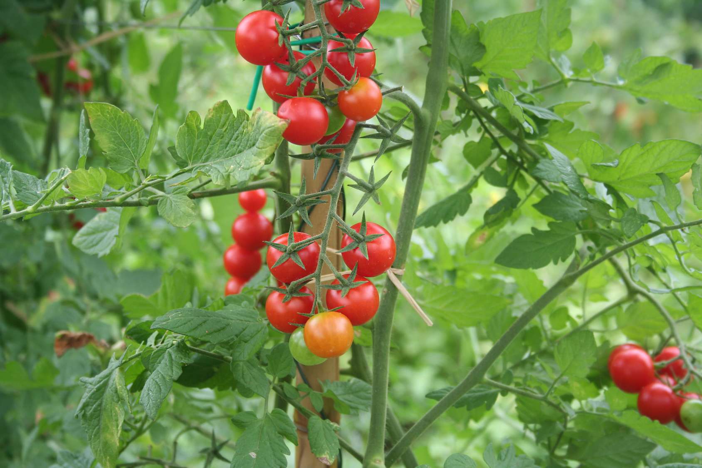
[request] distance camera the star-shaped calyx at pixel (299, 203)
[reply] Somewhere near 43.6 cm.
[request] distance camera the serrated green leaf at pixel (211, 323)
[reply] Somewhere near 48.2 cm.
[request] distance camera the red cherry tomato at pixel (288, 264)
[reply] Somewhere near 46.3 cm.
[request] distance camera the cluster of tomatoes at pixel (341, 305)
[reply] Somewhere near 45.5 cm.
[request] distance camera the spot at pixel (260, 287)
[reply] Somewhere near 57.7 cm.
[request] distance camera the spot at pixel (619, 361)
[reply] Somewhere near 64.0 cm.
